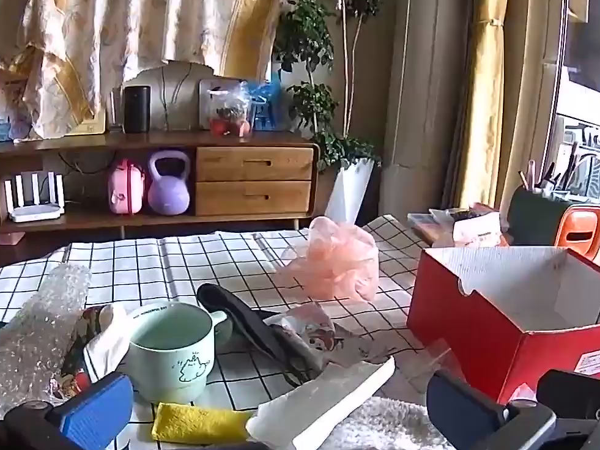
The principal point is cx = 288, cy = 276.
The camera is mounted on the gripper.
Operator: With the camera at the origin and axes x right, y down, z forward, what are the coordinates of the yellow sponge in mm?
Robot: [-69, 134, 375]
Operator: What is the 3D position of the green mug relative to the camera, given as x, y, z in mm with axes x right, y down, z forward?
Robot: [-89, 75, 376]
